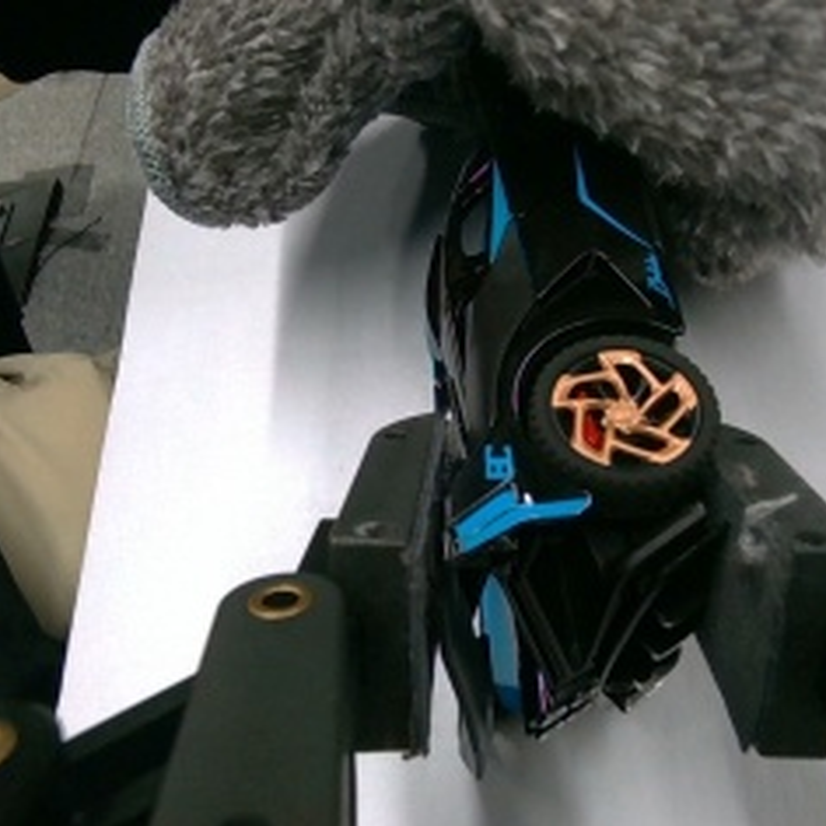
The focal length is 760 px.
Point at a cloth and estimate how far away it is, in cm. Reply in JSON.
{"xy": [36, 397], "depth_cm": 29.5}
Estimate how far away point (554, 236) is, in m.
0.096
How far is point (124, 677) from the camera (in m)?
0.138
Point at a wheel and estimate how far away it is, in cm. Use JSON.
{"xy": [624, 404], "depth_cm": 7.8}
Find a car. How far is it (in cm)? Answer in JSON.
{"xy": [575, 407], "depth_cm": 7.7}
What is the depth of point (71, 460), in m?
0.279
